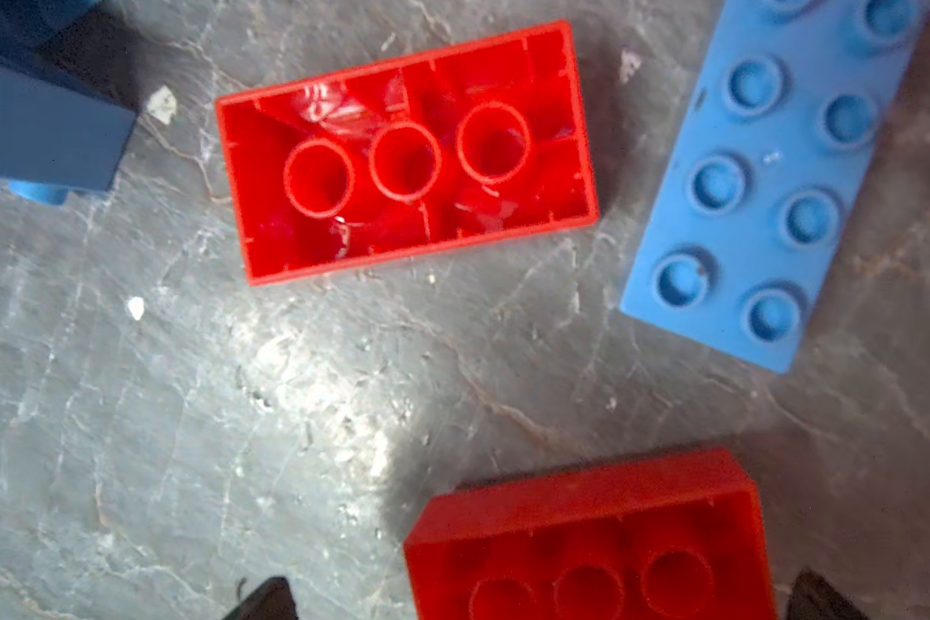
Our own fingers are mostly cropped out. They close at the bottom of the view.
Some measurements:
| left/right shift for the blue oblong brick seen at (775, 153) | right by 4 cm |
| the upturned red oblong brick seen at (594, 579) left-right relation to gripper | right |
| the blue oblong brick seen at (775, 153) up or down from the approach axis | up |
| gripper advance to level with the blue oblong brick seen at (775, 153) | 3 cm |
